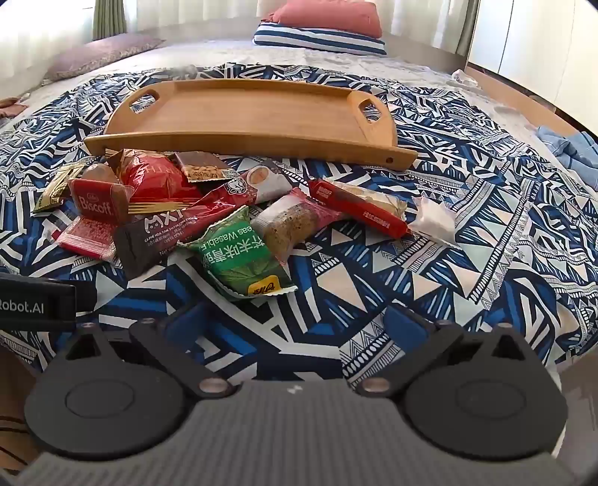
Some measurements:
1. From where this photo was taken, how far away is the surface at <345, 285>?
Estimated at 0.165 m.
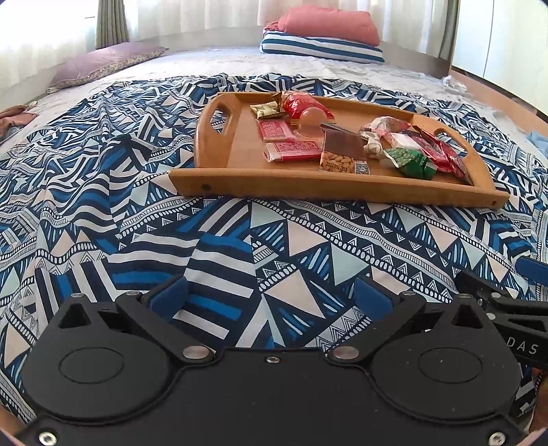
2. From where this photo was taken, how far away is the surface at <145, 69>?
Estimated at 0.850 m.
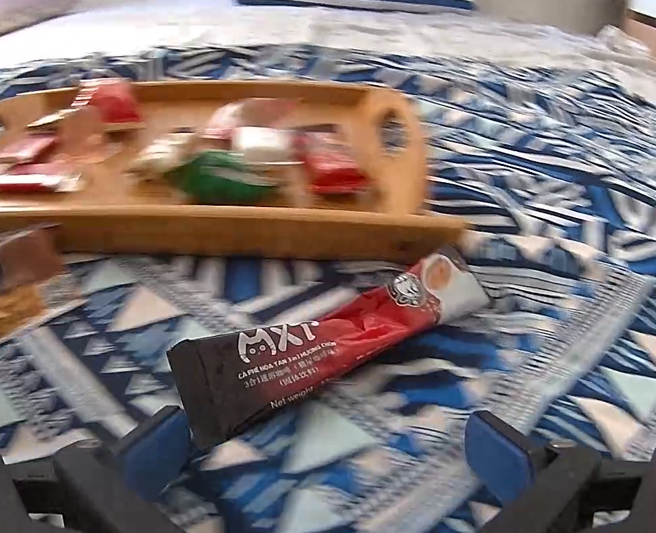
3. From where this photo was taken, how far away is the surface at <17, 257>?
Estimated at 0.216 m.
